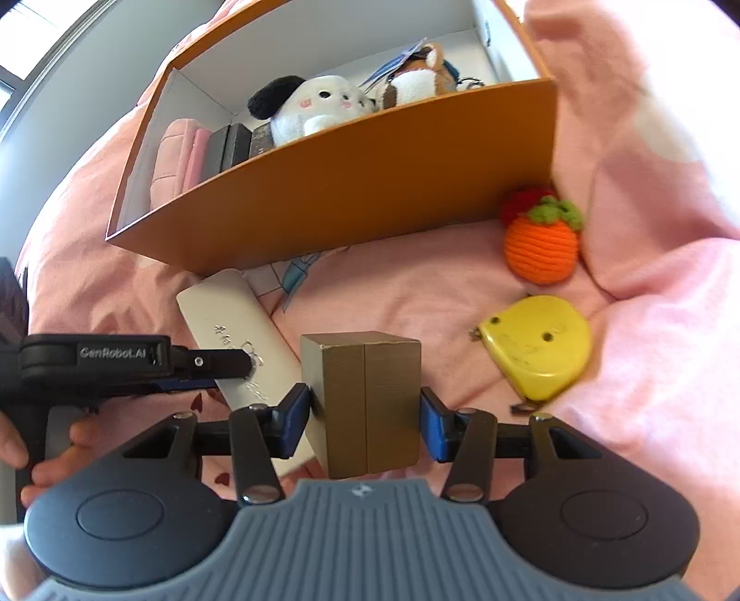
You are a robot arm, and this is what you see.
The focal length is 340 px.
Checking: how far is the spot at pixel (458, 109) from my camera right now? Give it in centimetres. Approximately 11.9 cm.
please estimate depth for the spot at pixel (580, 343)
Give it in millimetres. About 143 mm.
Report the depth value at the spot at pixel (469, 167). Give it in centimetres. The spot at pixel (469, 167) sits about 15.9 cm away.
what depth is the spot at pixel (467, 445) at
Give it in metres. The camera is 0.074 m from the spot at pixel (467, 445).
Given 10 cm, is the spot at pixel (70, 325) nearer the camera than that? No
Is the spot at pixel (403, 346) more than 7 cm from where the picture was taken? Yes
